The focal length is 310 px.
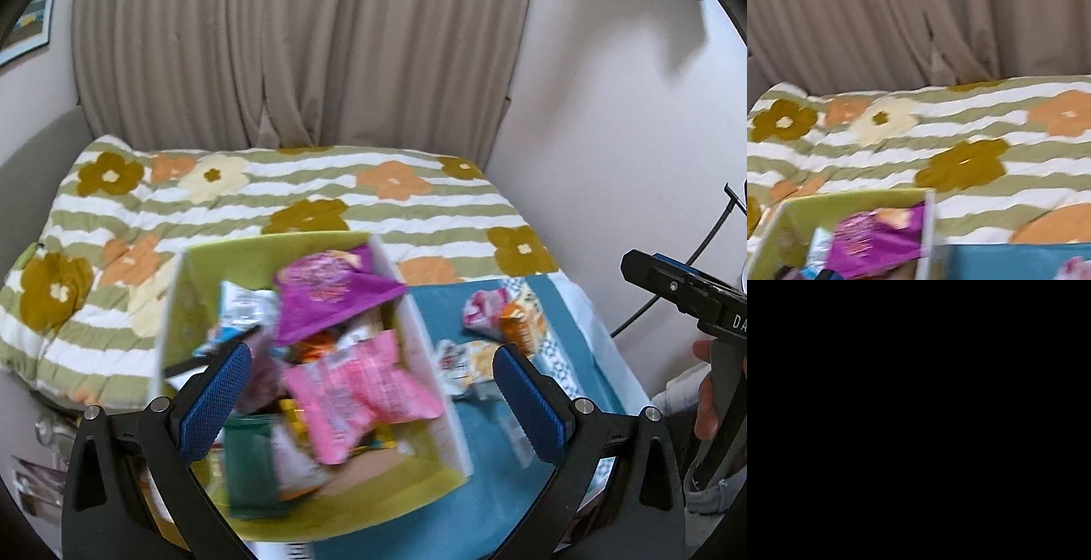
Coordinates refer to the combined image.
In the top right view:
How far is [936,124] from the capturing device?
1178 mm

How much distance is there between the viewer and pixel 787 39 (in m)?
1.569

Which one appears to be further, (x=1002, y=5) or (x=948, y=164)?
(x=1002, y=5)

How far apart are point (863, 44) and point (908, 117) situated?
1.943 ft

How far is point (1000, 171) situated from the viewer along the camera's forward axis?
2.898 ft

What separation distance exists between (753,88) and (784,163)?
2.312 feet

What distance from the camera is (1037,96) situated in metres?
1.149

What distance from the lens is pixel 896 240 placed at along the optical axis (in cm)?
35.4

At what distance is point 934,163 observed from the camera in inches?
39.03

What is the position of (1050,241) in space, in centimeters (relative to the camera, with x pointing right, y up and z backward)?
(30.3, -23.2, -64.9)

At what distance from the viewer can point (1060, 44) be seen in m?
1.305

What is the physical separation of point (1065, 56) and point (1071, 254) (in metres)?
1.188

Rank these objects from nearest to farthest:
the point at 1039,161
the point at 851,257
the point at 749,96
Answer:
the point at 851,257 → the point at 1039,161 → the point at 749,96

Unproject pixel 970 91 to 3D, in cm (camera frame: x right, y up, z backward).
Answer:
(21.5, 20.8, -130.2)

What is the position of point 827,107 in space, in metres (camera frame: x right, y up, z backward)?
(-0.448, 0.166, -1.471)

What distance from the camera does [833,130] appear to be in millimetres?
1333

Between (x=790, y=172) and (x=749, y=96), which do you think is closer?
(x=790, y=172)

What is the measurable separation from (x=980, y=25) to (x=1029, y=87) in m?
0.381

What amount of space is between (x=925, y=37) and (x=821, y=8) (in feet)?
1.923

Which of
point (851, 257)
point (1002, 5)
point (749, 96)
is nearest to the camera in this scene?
point (851, 257)

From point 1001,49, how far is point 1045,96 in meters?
0.418

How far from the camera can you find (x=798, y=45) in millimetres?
1611

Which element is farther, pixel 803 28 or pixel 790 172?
pixel 803 28
